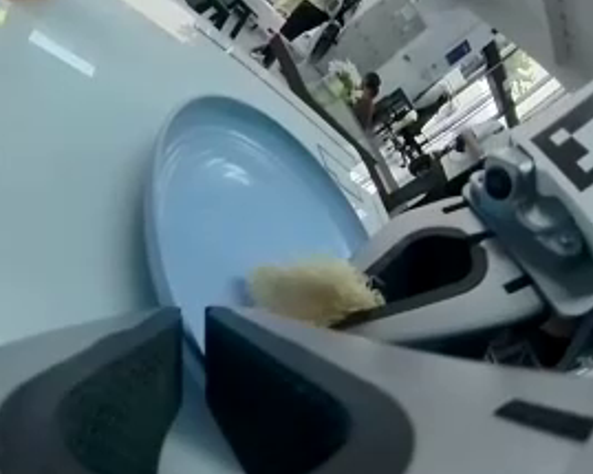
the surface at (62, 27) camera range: 15.4 centimetres
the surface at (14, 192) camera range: 10.4 centimetres
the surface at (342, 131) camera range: 139.4 centimetres
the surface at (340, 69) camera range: 167.7 centimetres
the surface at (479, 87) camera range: 504.8 centimetres
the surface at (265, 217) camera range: 25.2 centimetres
